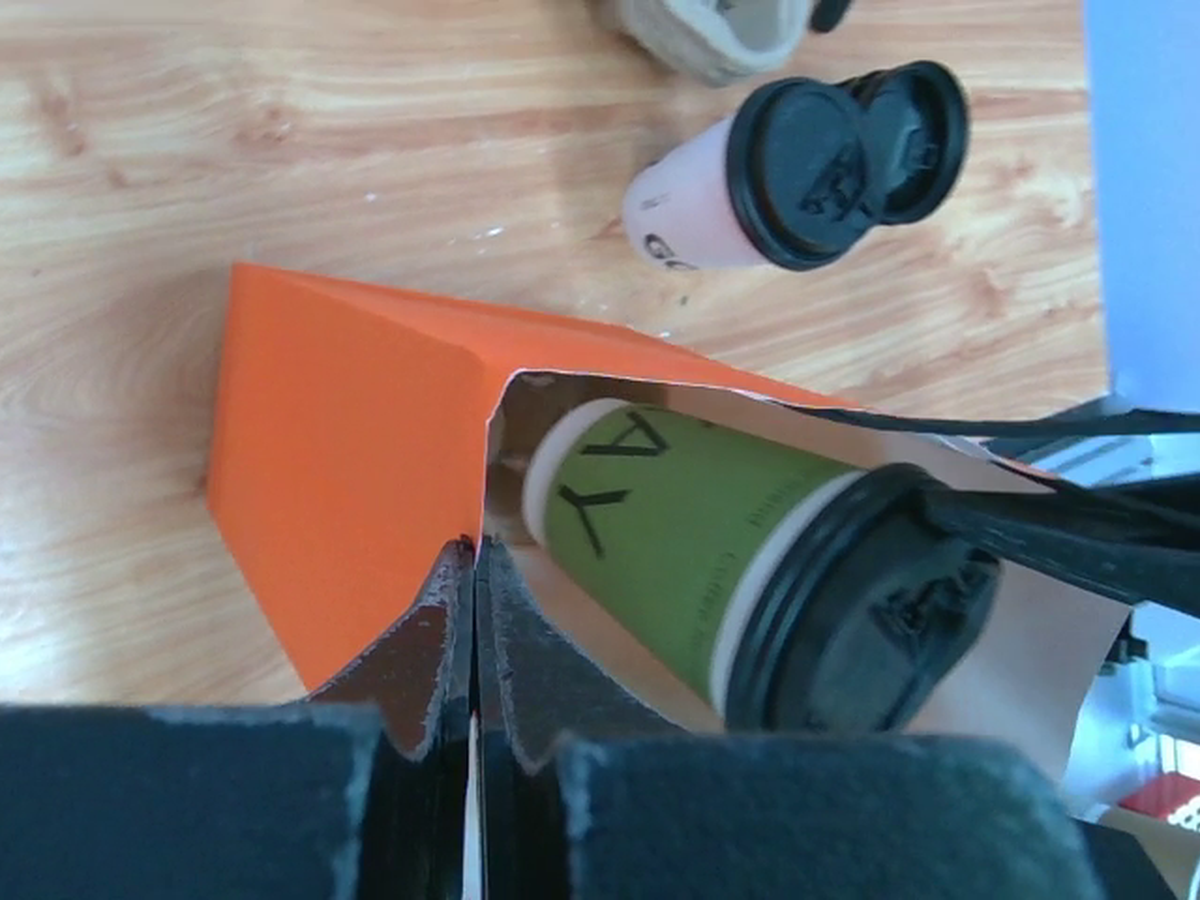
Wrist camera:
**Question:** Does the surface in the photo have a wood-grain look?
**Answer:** Yes, the surface has a light wood-grain pattern.

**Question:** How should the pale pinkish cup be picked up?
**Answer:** Grip it gently around its body and keep it upright, so that it isn't crushed and nothing inside spills.

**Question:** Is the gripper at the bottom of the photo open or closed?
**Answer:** The gripper is closed, with its fingertips together.

